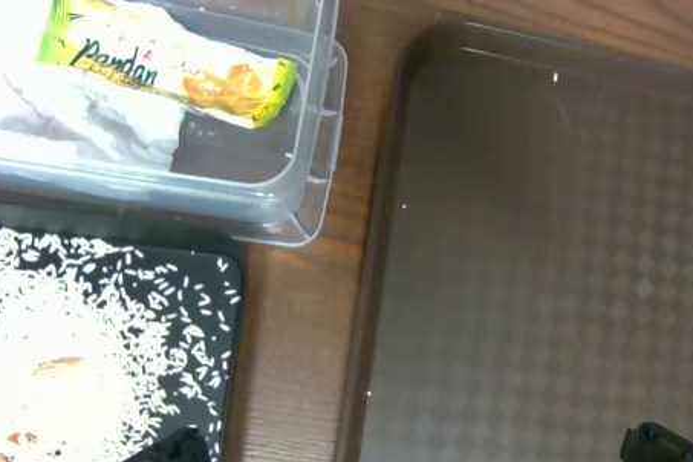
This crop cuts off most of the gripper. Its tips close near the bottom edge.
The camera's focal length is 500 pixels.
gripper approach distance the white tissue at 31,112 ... 0.209 m.
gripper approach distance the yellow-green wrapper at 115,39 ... 0.247 m.
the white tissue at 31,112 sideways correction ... Left 0.209 m.
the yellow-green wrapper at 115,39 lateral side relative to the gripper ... Left.
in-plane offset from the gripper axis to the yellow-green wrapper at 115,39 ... Left 0.174 m, then up 0.070 m.
